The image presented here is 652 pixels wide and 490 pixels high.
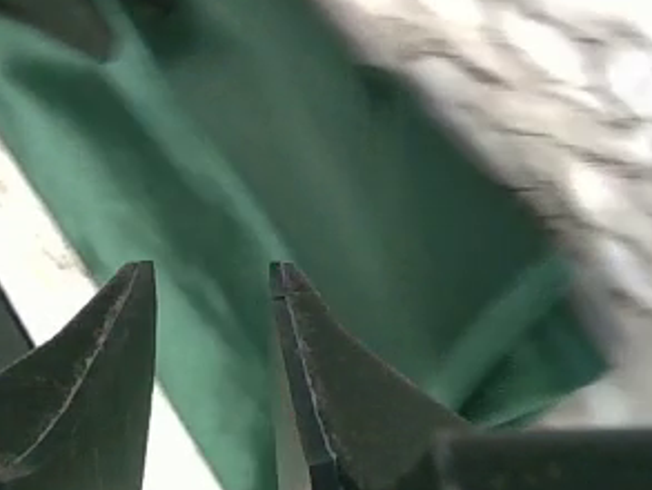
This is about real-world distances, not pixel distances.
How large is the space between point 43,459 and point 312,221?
16.4 cm

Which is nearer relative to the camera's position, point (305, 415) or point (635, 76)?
point (305, 415)

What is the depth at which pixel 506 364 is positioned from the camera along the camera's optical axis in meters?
0.20

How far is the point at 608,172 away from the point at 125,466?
0.364 feet

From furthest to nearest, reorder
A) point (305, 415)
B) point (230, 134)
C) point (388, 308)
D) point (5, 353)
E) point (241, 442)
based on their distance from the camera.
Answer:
point (5, 353)
point (241, 442)
point (230, 134)
point (388, 308)
point (305, 415)

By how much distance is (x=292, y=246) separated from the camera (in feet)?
0.80

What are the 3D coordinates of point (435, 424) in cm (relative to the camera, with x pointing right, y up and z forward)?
(1.0, -1.6, 8.4)

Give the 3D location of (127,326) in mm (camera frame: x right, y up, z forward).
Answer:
(-27, -11, 116)

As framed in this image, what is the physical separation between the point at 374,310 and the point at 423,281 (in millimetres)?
21

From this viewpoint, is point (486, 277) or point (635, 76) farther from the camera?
point (486, 277)

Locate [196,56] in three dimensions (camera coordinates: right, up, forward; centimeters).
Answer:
(-3.7, 5.4, 24.5)

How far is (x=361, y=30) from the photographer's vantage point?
0.678ft

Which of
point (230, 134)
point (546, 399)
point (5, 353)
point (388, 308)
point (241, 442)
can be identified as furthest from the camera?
point (5, 353)

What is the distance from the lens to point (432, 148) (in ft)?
0.66

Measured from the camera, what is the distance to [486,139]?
194mm

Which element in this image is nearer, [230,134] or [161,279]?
[230,134]

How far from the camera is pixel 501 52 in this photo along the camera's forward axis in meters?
0.18

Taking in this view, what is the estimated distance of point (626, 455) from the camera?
35mm

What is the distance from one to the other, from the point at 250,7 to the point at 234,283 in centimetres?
8.9

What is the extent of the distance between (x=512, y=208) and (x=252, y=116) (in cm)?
7.8

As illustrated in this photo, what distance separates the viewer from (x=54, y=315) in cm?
39.8

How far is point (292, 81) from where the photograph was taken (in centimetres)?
22.0

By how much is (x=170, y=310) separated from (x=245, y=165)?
0.07m
